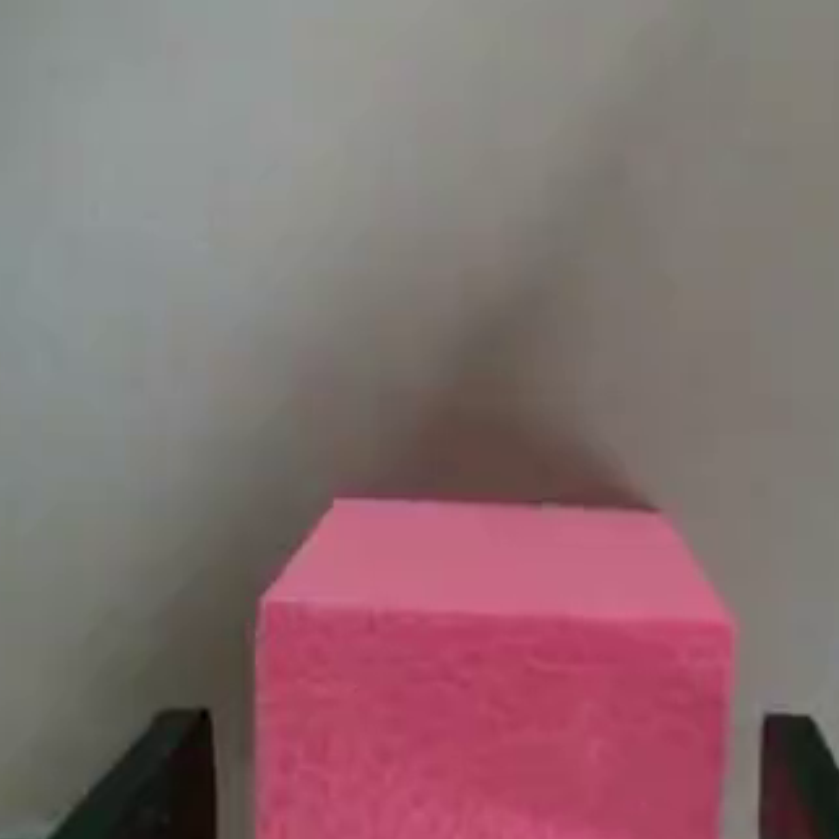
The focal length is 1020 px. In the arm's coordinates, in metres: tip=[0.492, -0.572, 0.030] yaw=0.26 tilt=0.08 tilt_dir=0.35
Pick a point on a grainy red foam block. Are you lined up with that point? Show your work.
Grainy red foam block: at (493, 759)
Spot straight below the gripper: (492, 735)
Offset right in the image ≈ 0.000 m
Offset up in the image ≈ 0.016 m, ignoring height (the point only appears below the landing spot because of the viewpoint)
Image right, in the arm's axes = (cos(yaw), sin(yaw)) = (cos(0.26), sin(0.26)) = (0.966, 0.257)
Image up, in the arm's axes = (-sin(yaw), cos(yaw)) = (-0.257, 0.966)
Move = offset right · image right + offset up · image up = 0.000 · (0.966, 0.257) + 0.016 · (-0.257, 0.966) = (-0.004, 0.015) m
New position = tip + move = (0.492, -0.572) + (-0.004, 0.015) = (0.488, -0.557) m
Length of the move = √((-0.004)² + 0.015²) = 0.016 m
Lined up (within 0.02 m)? 0.016 < 0.02, so yes
